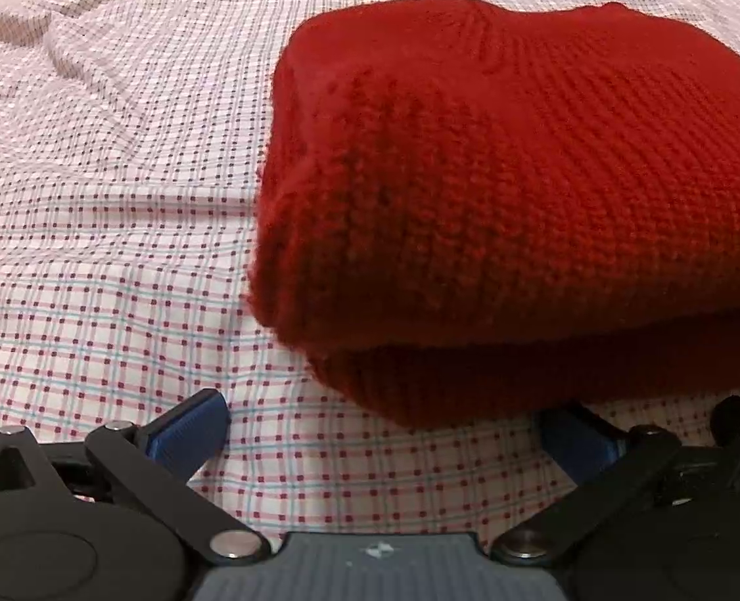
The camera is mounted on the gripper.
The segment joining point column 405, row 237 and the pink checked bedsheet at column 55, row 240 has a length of 19 centimetres.
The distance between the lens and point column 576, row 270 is 8 centimetres.
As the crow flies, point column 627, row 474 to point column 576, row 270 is 4 centimetres.
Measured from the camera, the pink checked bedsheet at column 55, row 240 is 19 centimetres away.
